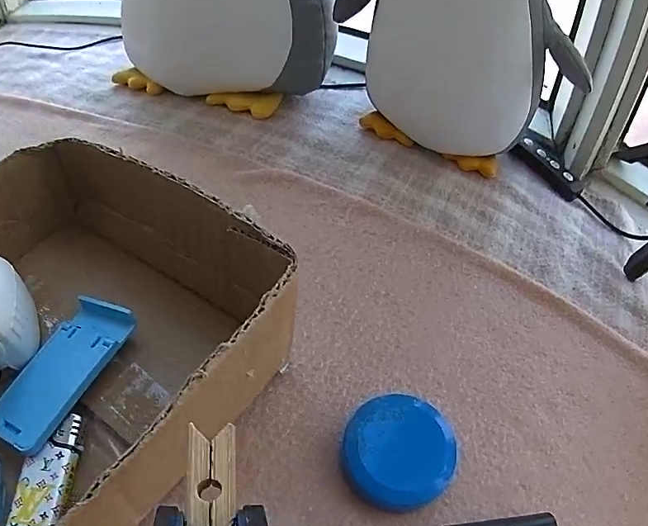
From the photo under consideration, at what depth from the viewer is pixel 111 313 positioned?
0.214 meters

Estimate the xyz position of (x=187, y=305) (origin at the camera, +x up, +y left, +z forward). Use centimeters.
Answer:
(-2.0, 6.5, 23.9)

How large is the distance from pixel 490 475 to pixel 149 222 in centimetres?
19.8

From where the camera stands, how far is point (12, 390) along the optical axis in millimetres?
186

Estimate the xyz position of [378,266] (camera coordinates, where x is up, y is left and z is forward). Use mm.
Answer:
(-1, -30, 280)

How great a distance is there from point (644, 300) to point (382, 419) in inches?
8.98

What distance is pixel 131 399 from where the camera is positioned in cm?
19.8

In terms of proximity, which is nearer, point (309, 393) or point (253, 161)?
point (309, 393)

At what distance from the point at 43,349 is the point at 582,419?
0.876 feet

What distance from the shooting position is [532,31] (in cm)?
28.7

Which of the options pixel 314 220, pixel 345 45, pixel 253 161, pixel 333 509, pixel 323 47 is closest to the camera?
pixel 333 509

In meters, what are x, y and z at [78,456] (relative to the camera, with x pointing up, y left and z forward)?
(-0.075, 0.098, 0.176)

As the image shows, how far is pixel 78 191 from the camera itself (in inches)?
10.28

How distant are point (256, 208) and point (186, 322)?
0.094 m

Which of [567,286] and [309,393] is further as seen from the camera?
[567,286]

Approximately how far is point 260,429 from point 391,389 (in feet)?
0.209

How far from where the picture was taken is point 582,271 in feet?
1.026

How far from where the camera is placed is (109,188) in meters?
0.243

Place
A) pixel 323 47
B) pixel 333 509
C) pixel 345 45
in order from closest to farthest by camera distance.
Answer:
pixel 333 509, pixel 323 47, pixel 345 45

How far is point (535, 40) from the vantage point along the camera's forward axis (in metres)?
0.292

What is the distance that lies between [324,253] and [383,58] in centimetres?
15.7

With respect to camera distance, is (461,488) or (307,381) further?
(307,381)

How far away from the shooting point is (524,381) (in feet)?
0.795
